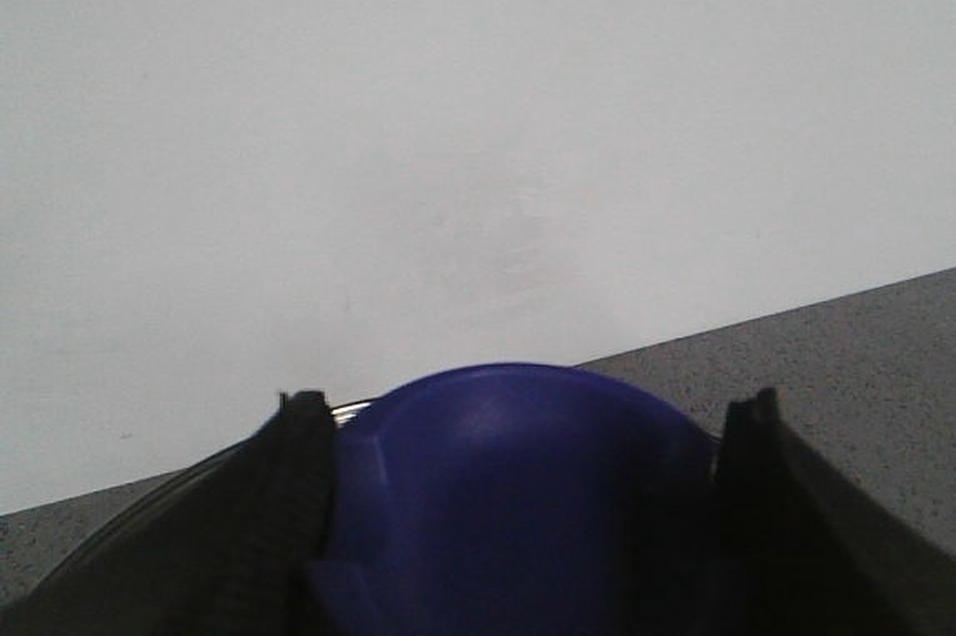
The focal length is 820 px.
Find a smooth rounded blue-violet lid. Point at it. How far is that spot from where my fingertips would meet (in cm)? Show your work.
Where the fingertips would meet: pixel (531, 455), depth ≈ 11.6 cm
Smooth rounded blue-violet lid: pixel (523, 508), depth ≈ 11.9 cm
Forward = object depth − fingertip depth = 11.9 − 11.6 = 0.3 cm
Right of the fingertips ≈ -0.1 cm
Down from the fingertips ≈ 0.8 cm
Straight-line distance = √(forward² + right² + down²) = √(0.3² + (-0.1)² + 0.8²) = 0.9 cm
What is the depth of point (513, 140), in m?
0.39
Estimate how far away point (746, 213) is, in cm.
46.6
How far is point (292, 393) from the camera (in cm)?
39.4
